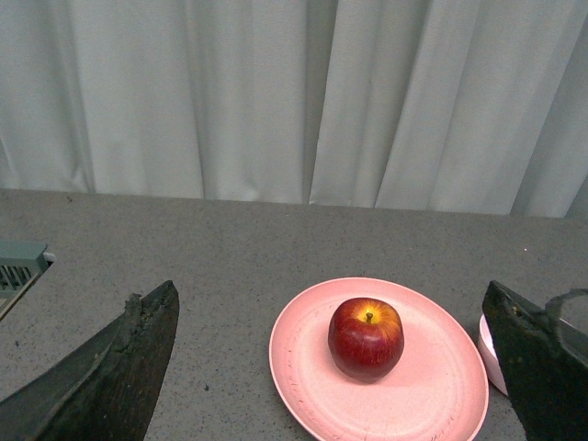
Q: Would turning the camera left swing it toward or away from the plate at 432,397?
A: Away from.
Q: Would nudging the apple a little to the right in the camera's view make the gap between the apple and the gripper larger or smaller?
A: Larger.
